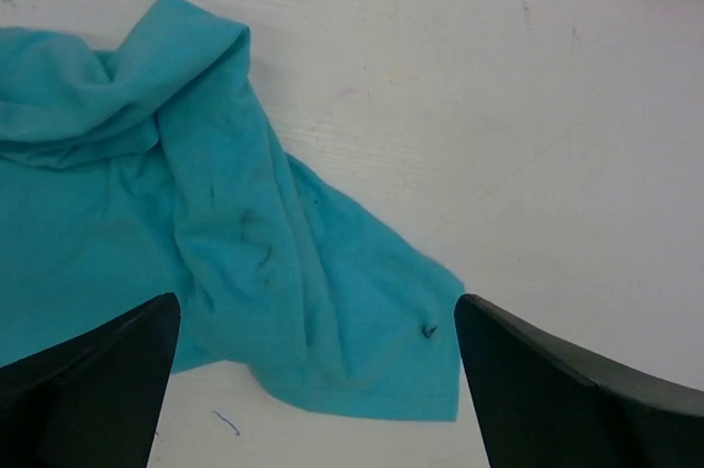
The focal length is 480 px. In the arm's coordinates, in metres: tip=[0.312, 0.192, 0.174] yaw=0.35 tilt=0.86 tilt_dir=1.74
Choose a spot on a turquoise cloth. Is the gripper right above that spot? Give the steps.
Turquoise cloth: at (95, 183)
Where the gripper would land: (276, 273)
Gap right in the image ~ -0.101 m
Gap up in the image ~ 0.051 m
Image right, in the arm's axes = (cos(yaw), sin(yaw)) = (cos(0.35), sin(0.35)) = (0.939, 0.343)
Image up, in the arm's axes = (-sin(yaw), cos(yaw)) = (-0.343, 0.939)
Move = gap right * image right + gap up * image up = -0.101 * (0.939, 0.343) + 0.051 * (-0.343, 0.939) = (-0.112, 0.013) m
Target = tip + move = (0.312, 0.192) + (-0.112, 0.013) = (0.200, 0.205) m
Distance to move = sqrt((-0.112)**2 + 0.013**2) = 0.113 m
Lined up (within 0.02 m)? 0.113 >= 0.02, so no
